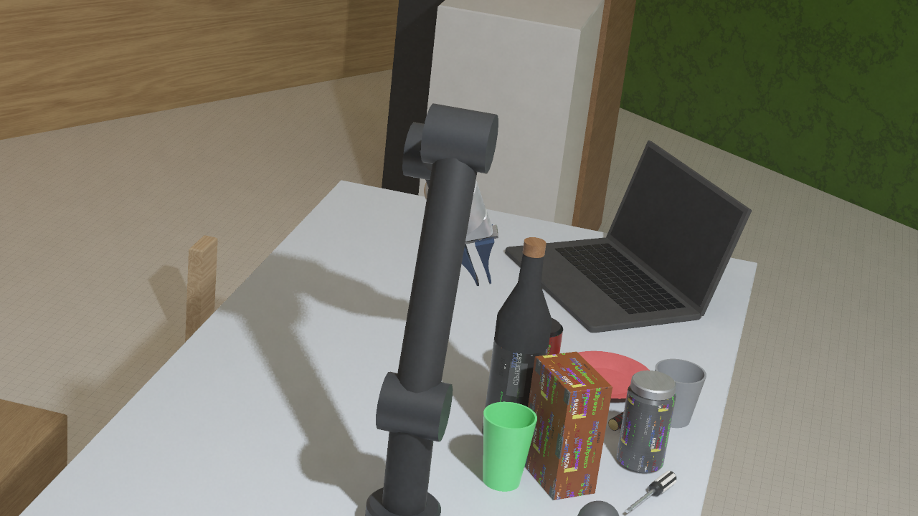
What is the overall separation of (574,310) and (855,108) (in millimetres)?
3276

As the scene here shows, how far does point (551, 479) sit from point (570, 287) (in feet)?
2.104

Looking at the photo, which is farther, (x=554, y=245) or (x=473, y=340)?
(x=554, y=245)

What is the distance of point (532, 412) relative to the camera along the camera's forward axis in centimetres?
211.7

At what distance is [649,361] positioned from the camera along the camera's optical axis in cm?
251.1

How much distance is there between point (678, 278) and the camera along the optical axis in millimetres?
2725

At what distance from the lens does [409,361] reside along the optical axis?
1.921 m

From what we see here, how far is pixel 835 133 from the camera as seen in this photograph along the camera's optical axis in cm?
569.0

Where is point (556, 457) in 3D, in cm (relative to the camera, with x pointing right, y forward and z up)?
(12.9, 209.4, -26.3)

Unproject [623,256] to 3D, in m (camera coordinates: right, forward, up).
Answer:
(0.294, 2.842, 0.002)

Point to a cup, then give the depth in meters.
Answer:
(506,443), 2.083 meters

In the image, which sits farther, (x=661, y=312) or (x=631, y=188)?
(x=631, y=188)

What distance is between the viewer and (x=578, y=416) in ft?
6.793

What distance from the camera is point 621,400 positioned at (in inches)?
93.88

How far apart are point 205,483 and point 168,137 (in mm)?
3648

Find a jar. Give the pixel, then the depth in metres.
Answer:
(646, 421), 2.162 metres

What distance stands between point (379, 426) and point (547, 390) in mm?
273

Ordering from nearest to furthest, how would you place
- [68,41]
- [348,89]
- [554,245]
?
1. [554,245]
2. [68,41]
3. [348,89]

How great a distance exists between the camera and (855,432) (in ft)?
13.681
